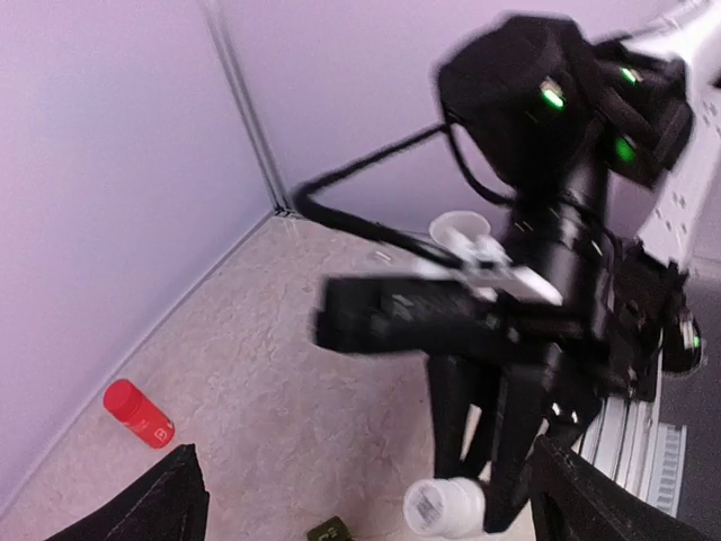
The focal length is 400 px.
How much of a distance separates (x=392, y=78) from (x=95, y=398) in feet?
2.502

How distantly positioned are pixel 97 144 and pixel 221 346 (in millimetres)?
404

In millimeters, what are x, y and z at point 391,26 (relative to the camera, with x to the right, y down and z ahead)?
(47, -387, 548)

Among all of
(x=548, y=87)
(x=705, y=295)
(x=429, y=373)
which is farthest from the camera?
(x=705, y=295)

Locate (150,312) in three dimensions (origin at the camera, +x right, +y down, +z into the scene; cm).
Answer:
(-41.1, 8.1, 69.8)

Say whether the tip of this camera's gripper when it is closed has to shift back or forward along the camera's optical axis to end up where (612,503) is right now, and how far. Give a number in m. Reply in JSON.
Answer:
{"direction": "back", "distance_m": 0.037}

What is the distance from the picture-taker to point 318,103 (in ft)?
2.369

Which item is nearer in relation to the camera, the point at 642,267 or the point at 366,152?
the point at 642,267

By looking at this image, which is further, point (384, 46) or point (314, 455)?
point (384, 46)

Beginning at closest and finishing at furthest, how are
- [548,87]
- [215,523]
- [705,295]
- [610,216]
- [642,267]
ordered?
[548,87], [642,267], [215,523], [705,295], [610,216]

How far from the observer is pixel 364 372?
51.9 centimetres

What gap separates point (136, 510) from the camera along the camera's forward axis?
0.061 metres

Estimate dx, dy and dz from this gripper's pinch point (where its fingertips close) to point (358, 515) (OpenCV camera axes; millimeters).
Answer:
(-4, 210, 277)

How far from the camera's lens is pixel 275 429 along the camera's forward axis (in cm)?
47.6

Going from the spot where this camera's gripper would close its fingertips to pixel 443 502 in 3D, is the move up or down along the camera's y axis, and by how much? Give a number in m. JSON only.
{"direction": "down", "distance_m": 0.041}

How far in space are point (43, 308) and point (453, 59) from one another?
67.8 cm

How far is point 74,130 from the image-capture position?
501 millimetres

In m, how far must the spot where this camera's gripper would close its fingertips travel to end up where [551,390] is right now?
0.083

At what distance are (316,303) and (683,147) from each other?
0.553m

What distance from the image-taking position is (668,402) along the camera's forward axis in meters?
0.360

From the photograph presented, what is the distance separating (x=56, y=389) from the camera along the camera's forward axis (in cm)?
53.3

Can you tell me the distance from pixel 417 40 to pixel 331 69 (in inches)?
7.03

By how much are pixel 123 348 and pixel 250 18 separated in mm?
679

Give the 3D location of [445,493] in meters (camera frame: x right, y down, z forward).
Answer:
(0.034, 0.090, 0.142)

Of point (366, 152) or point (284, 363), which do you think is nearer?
point (284, 363)

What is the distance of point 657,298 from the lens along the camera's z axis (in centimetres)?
33.8

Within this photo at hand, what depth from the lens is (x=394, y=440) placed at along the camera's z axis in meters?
0.433
